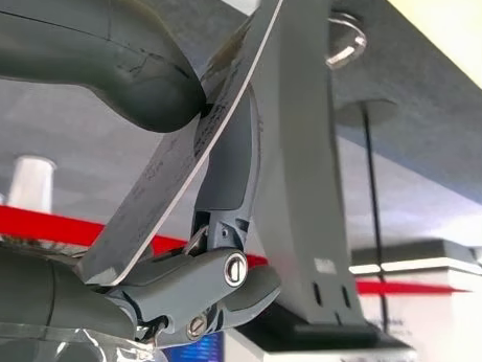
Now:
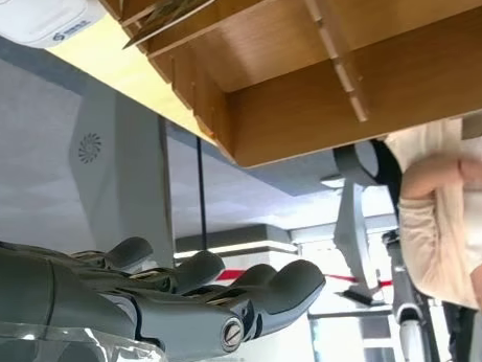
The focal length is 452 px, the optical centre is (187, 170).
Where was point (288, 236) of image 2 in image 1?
[471, 255]
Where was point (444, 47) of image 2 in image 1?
out of view
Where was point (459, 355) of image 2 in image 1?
out of view
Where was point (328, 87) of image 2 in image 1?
out of view
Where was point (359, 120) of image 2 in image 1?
out of view
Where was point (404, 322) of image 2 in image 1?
out of view
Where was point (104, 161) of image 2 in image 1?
[268, 141]
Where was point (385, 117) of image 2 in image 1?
out of view
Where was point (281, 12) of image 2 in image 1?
out of view
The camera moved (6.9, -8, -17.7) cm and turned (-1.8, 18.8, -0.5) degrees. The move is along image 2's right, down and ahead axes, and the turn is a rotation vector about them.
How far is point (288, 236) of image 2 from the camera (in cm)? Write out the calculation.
In image 1: (471, 255)
Lens distortion: small
With the camera's turn undone = (471, 255) rotated by (1.8, -18.8, 0.5) degrees = (293, 232)
Disparity in x = 293 - 288 = 5 px, too small to triangulate
Depth by eye: about 635.4 cm
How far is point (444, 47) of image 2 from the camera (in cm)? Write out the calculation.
In image 1: out of view, so can't triangulate
Depth by eye: about 26.8 cm
